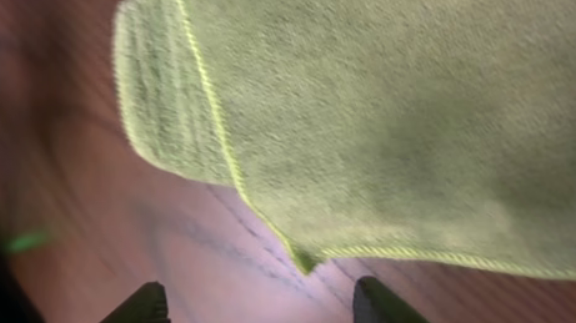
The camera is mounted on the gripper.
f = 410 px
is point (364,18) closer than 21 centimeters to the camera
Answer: yes
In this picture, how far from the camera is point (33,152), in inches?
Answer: around 10.5 inches
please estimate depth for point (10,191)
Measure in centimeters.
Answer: around 28.9 centimeters
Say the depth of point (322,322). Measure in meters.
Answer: around 0.182 meters
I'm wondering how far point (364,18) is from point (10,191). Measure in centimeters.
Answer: around 29.0 centimeters
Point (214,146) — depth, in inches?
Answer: around 6.3 inches
